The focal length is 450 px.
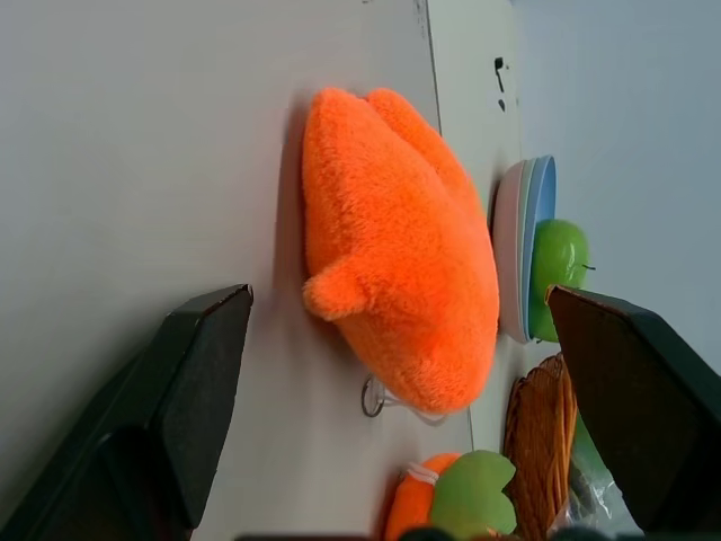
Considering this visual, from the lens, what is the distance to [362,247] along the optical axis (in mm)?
113

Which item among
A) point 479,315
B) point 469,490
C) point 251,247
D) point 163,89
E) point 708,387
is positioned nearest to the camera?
point 708,387

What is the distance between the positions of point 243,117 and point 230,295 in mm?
50

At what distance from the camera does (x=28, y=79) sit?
0.069m

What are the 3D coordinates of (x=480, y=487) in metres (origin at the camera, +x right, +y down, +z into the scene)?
(0.049, 0.088, 0.180)

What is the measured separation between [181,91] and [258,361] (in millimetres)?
67

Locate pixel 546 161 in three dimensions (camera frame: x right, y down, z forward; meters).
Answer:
(0.169, -0.100, 0.399)

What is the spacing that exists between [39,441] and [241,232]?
0.059m

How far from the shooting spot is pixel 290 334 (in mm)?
131

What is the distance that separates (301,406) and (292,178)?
2.71 inches

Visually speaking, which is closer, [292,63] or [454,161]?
[292,63]

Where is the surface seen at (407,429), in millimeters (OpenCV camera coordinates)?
(24, 79, 223)

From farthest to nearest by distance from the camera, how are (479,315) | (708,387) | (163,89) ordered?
(479,315)
(163,89)
(708,387)

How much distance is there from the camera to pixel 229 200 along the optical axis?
10.7cm

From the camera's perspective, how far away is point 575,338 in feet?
0.300

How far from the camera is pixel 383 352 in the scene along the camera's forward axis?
128 millimetres

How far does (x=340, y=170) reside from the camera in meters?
0.117

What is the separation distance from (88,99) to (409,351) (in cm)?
9.5

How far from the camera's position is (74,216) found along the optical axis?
0.247 feet

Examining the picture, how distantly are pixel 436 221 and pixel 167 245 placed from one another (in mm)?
71

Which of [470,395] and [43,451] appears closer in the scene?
[43,451]

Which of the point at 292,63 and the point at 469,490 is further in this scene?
the point at 469,490

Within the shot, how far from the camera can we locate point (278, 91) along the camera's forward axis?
12.6 cm
